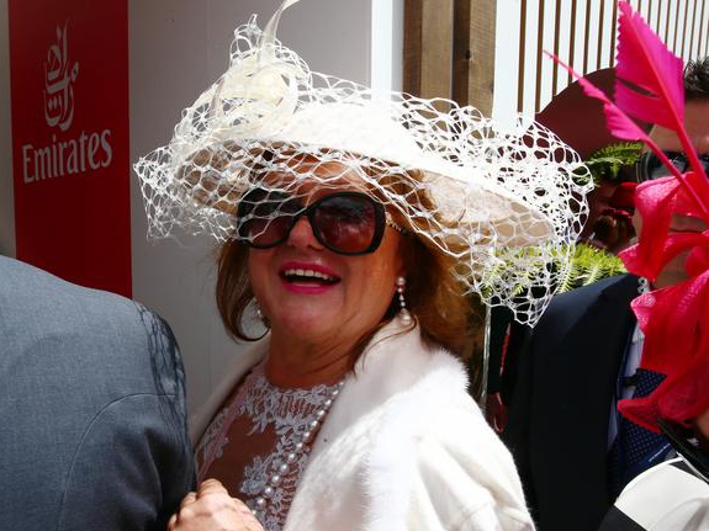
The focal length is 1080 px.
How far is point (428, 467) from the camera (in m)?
0.863
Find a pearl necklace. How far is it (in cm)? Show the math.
Position in the image: (292, 455)
Opposite edges: (254, 515), (342, 380)
Size in the image = √((342 - 254)² + (515 - 380)²) = 161 px
True size ≈ 14.3 cm
Depth = focal length × true size / size in the image = 1080 × 14.3 / 161 = 95.9 cm
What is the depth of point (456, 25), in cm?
135.0
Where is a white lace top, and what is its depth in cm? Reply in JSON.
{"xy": [286, 436], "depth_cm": 98.1}
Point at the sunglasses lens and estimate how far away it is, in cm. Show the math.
Position in the image: (348, 223)
Opposite edges: (313, 217), (381, 228)
Size in the image = √((381 - 313)² + (228 - 217)²) = 69 px
True size ≈ 6.1 cm
Depth = focal length × true size / size in the image = 1080 × 6.1 / 69 = 95.5 cm
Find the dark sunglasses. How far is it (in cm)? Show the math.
Position in the image: (322, 216)
Opposite edges: (237, 216), (400, 228)
Size in the image = √((400 - 237)² + (228 - 216)²) = 163 px
True size ≈ 14.6 cm
Depth = focal length × true size / size in the image = 1080 × 14.6 / 163 = 96.7 cm
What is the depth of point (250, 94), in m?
0.984
